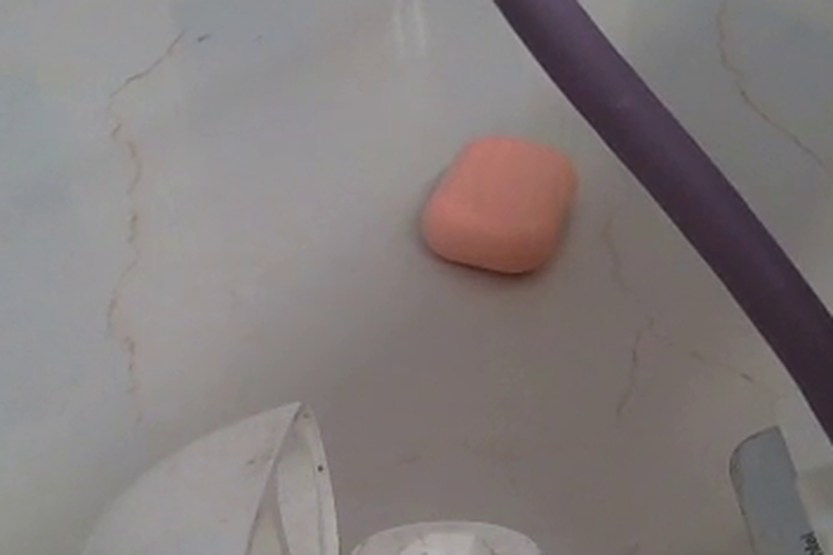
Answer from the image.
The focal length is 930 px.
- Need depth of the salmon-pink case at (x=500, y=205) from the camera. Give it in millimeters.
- Roughly 304 mm.
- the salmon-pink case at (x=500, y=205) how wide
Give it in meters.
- Roughly 0.046 m.
